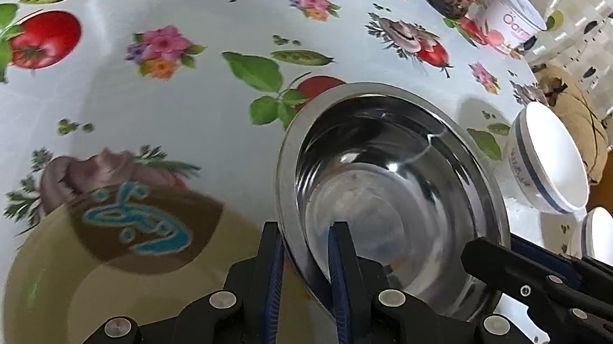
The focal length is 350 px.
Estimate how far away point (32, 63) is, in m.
0.193
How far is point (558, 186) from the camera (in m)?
0.279
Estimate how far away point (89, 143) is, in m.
0.186
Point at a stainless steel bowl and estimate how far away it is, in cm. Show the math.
Location: (371, 157)
Opposite edges: (388, 273), (400, 89)
Apparent span = √((400 − 388)² + (273 − 89)²) = 184 px
Real span ≈ 9.6 cm
Distance = focal length × real span / apparent span = 350 × 9.6 / 184 = 18.3 cm
